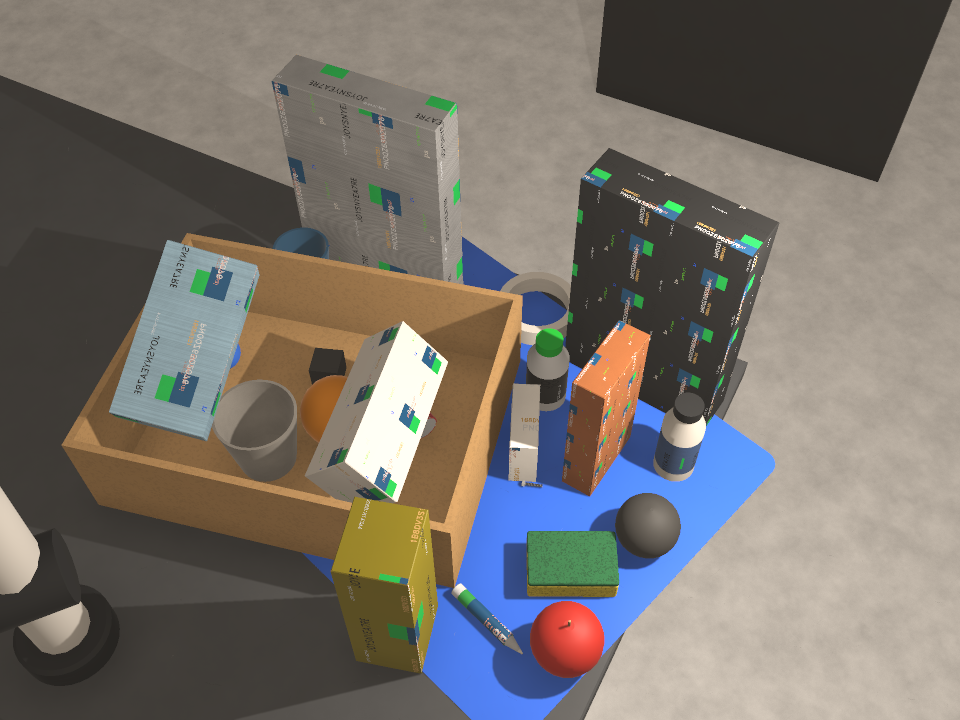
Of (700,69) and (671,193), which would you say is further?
(700,69)

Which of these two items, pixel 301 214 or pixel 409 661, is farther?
pixel 301 214

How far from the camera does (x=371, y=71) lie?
2.609 metres

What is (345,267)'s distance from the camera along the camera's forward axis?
115.4 centimetres

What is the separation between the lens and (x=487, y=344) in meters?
1.198

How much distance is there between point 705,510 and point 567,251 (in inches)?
47.06

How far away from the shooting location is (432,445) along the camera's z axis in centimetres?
114.8

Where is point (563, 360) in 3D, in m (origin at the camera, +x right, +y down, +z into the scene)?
(0.092, 0.001, 1.121)

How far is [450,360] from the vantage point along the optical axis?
1.220 meters

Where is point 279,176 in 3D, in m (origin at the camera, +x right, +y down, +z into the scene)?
(-0.466, -0.426, 2.376)

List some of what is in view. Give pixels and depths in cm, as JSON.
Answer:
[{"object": "bottle", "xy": [548, 368], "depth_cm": 111.7}, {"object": "ball", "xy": [648, 525], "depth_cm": 101.8}]

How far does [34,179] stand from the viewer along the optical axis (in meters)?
1.422

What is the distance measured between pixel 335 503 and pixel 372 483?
0.142 ft

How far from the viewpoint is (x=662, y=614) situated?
67.69 inches

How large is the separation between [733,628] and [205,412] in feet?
3.434

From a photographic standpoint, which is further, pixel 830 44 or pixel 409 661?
pixel 830 44

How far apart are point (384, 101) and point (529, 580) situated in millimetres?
512

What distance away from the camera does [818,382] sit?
2.006 metres
